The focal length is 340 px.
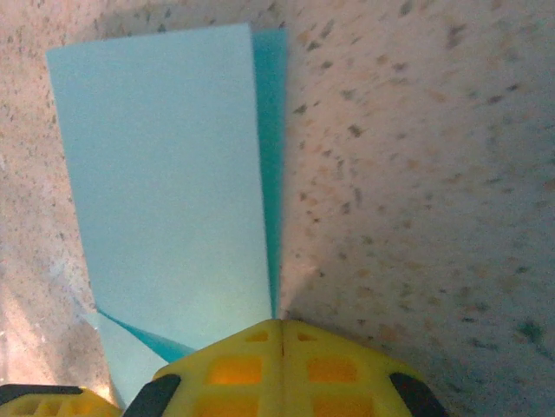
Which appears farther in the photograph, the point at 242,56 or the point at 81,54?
the point at 81,54

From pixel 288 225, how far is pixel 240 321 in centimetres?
3.8

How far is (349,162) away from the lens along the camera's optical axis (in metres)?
0.072

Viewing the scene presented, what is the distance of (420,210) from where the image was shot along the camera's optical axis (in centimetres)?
6.6

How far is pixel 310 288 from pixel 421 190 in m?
0.037

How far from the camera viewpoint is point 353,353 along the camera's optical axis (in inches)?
2.83

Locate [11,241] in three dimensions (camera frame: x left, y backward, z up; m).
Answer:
(0.175, -0.220, -0.019)

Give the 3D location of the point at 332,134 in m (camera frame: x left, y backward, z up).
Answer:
(-0.012, -0.073, 0.017)

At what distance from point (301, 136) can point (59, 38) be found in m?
0.114

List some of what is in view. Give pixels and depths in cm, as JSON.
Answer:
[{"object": "sheet", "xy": [165, 174], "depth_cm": 10.7}]

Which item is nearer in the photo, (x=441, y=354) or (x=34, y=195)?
(x=441, y=354)

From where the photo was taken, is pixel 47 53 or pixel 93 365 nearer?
pixel 47 53

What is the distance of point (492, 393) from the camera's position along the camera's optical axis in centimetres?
6.6

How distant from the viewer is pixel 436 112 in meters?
0.060

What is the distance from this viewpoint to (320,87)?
0.072 m

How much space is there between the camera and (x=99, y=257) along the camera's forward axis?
148mm

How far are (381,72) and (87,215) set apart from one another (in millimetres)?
132

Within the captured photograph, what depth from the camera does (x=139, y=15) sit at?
0.100 m
